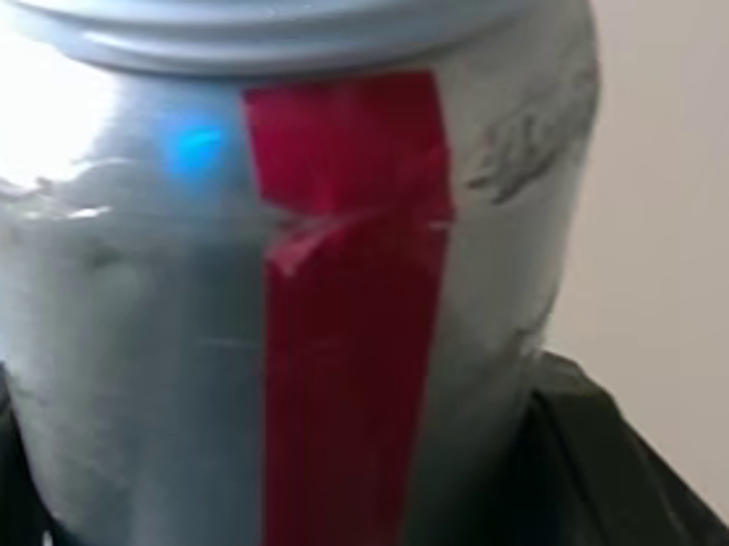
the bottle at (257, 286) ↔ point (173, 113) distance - 1.2 cm.
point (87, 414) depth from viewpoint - 7.8 cm.
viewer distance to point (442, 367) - 7.9 cm.
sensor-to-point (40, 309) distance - 7.3 cm.
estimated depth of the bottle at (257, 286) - 6.7 cm.
